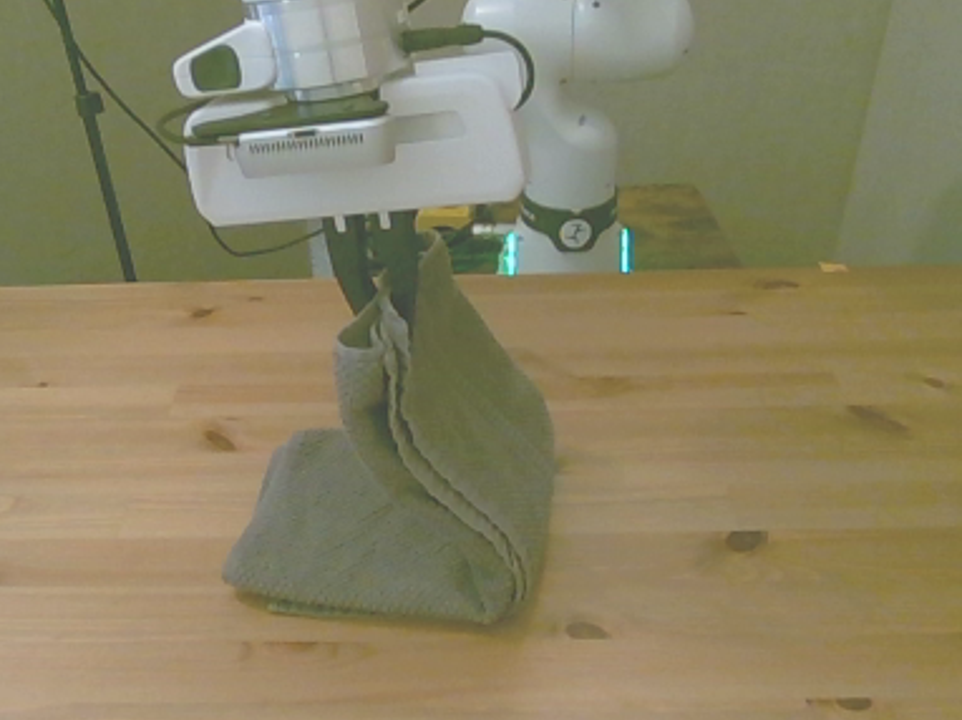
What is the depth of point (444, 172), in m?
0.55
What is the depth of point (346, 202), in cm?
57.6
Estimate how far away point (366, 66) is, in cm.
52.2
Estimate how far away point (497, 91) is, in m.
0.53
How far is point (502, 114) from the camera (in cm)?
53.3
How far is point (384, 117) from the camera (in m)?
0.55
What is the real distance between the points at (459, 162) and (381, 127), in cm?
4.8
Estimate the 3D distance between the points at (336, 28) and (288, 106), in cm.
6.1
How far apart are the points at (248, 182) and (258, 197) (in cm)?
1.0
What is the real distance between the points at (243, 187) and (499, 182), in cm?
15.3
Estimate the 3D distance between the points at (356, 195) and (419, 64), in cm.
8.2
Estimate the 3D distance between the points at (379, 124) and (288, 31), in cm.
7.2
